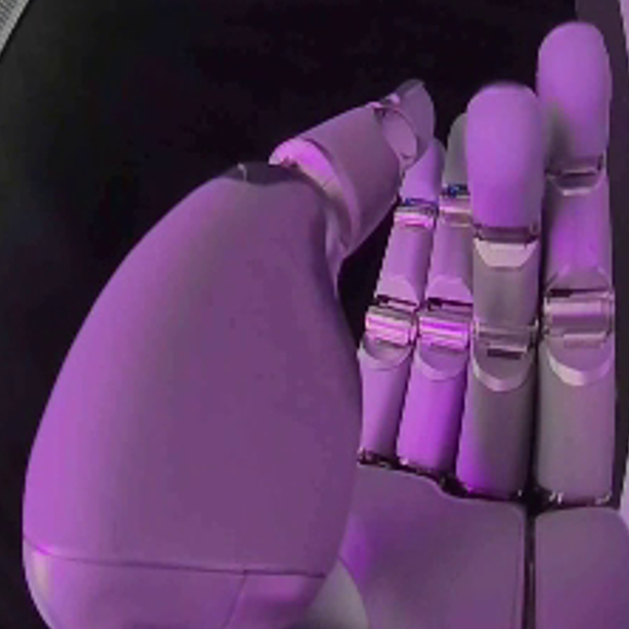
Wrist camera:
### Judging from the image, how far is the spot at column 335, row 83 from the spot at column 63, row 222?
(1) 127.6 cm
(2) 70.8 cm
2

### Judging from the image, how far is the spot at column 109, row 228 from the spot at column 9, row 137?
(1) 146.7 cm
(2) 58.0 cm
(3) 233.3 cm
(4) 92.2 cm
2

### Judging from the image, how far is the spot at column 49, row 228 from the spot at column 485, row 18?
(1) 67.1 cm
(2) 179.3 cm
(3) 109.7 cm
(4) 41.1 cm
3

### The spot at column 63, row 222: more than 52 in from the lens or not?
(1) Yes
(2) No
2

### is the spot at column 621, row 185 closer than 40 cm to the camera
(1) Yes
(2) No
1

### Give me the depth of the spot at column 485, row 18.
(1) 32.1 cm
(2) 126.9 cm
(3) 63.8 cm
3

